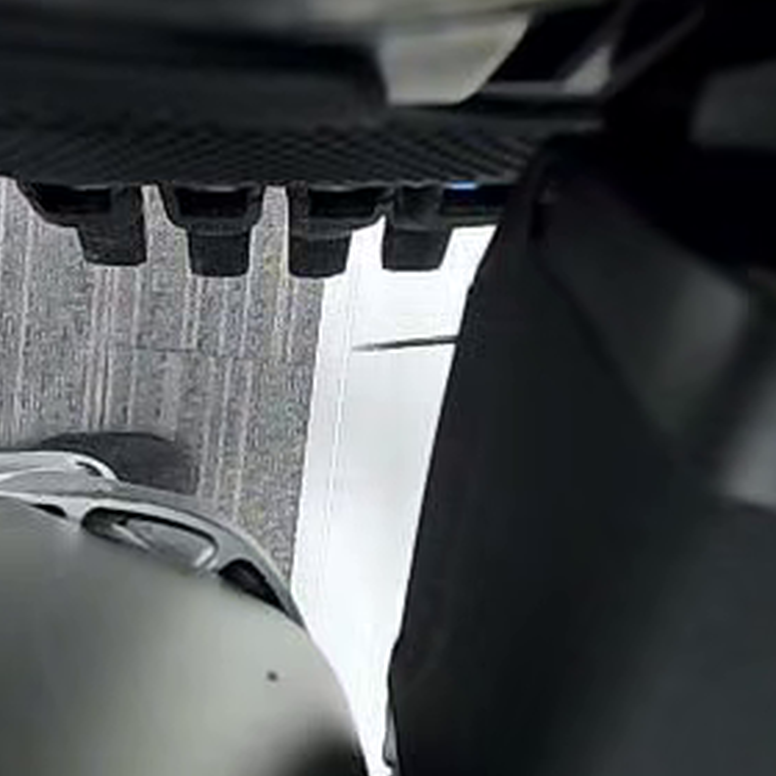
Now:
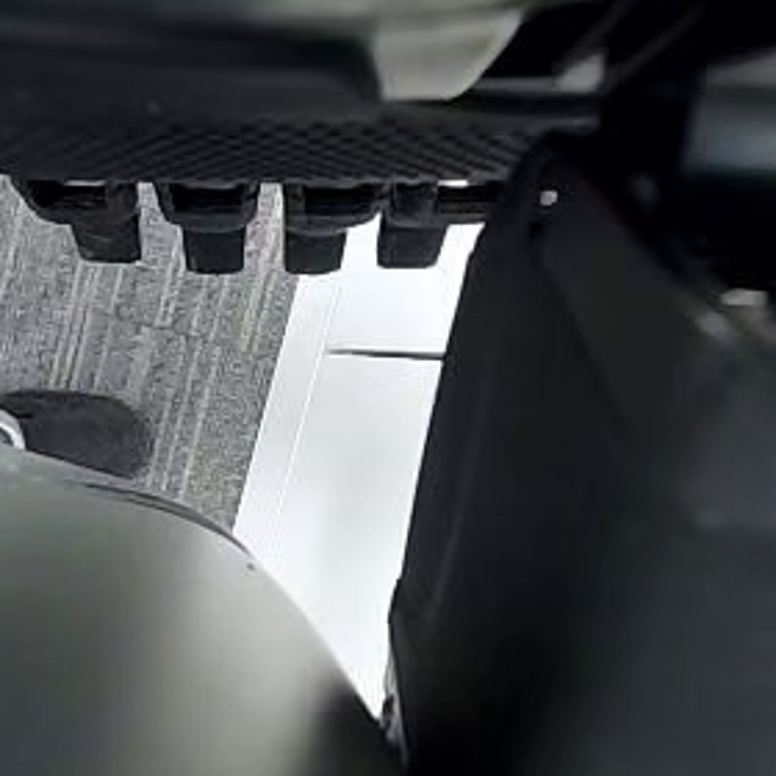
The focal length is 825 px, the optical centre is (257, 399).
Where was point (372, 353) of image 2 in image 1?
[397, 346]
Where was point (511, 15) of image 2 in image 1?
on the gripper
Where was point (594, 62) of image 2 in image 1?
on the gripper
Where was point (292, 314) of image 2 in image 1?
[323, 315]
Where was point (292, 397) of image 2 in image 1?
[331, 404]
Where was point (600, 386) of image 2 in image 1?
on the gripper
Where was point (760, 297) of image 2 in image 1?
on the gripper
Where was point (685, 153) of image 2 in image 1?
on the gripper
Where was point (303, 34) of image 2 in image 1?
on the gripper
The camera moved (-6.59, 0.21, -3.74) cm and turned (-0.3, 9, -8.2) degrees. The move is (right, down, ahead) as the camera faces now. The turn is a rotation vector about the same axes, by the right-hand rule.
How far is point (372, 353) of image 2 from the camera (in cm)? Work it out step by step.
Same point in image 1: (397, 346)
Lens distortion: small
Without the rotation = (397, 346) rotated by (0.3, -9, 8.2) degrees = (273, 354)
Parallax in x = 273 - 372 = -99 px
Pixels from centre = 273 - 257 = 16 px
Depth = (focal length * move right - pixels from centre * move ahead) / parallax = (825 * (-6.59) - 16 * (-3.74)) / (-99) = (-5436.75 - (-59.84)) / (-99) = -5376.91 / (-99) = 54.3 cm
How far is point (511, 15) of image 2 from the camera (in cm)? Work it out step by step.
Same point in image 1: it moves with the camera, so can't triangulate
Depth by eye: about 5.2 cm
